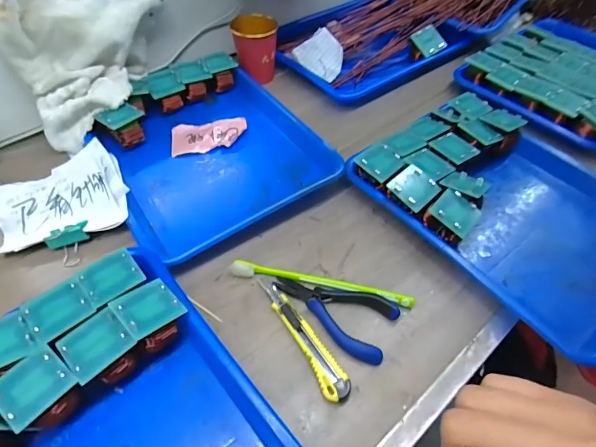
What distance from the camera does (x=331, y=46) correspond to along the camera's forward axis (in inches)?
24.52

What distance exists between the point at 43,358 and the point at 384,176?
0.366m

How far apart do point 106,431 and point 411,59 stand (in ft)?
2.274

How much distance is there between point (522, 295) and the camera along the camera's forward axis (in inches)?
15.56

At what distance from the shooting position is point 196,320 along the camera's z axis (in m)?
0.354

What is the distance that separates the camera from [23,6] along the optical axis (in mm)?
474

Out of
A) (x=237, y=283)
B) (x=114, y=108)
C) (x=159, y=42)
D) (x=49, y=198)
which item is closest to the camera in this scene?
(x=237, y=283)

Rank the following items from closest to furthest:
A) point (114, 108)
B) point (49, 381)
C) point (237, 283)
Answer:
point (49, 381)
point (237, 283)
point (114, 108)

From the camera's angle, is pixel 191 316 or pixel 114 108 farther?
pixel 114 108

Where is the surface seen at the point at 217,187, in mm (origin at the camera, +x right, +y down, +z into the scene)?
(-101, -46, 500)

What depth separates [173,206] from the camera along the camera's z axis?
0.481 metres

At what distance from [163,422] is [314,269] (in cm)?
19.6

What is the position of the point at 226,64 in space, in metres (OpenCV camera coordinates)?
(-0.110, -0.246, 0.614)

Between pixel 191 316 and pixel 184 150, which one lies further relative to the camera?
pixel 184 150

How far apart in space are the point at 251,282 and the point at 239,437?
0.475ft

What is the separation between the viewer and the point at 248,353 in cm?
36.4

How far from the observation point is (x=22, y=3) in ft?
1.539

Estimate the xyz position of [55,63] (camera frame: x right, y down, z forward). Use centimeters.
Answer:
(-30.7, -20.3, 51.3)

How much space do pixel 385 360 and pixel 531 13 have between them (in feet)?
3.012

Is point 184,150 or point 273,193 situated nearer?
point 273,193

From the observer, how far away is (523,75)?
605mm

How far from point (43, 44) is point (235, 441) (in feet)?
1.664

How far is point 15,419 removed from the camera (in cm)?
28.9
